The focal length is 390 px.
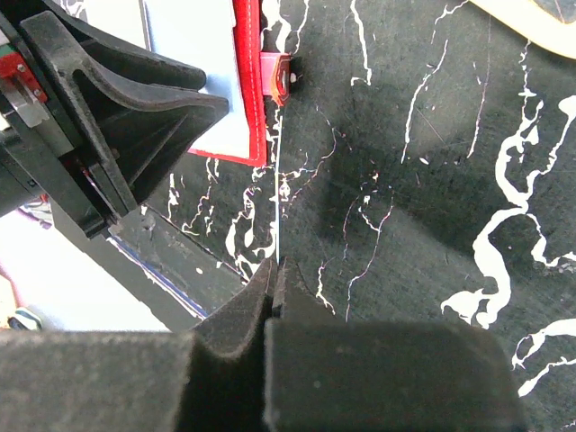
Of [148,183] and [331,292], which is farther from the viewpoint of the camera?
[331,292]

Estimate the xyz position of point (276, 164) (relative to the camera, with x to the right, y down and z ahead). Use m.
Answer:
(-0.006, -0.030, 0.228)

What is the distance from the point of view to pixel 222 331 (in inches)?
2.98

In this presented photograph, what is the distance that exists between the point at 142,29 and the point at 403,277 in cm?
21.2

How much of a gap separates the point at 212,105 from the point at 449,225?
13.7 centimetres

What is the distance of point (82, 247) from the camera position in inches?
17.54

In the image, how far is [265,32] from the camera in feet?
0.665

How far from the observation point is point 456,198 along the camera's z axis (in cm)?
17.1

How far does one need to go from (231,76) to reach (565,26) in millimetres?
151

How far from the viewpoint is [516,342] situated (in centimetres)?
17.5

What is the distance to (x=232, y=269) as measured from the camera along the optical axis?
0.288m

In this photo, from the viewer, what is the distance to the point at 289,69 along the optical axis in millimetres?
202

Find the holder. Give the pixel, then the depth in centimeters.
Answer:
[247, 90], 21.4 centimeters

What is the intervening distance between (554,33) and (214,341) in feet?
0.486

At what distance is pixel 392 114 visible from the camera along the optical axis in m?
0.176

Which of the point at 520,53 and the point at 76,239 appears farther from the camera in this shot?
the point at 76,239

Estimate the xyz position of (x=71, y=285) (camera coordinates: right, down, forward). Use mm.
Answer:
(-281, 91, 510)

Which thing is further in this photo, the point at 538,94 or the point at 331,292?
the point at 331,292
